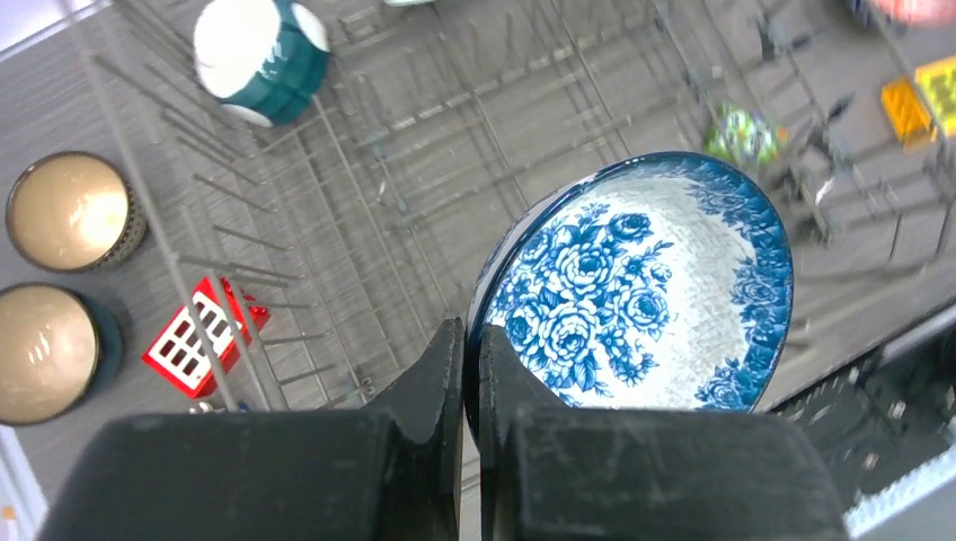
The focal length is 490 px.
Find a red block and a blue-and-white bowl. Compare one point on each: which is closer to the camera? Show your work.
Red block: pixel (174, 355), depth ≈ 44.5 cm
Blue-and-white bowl: pixel (260, 38), depth ≈ 37.9 cm
Depths: 37.9 < 44.5
Answer: blue-and-white bowl
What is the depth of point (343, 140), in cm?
49.7
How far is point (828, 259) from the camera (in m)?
0.481
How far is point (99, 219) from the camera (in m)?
0.452
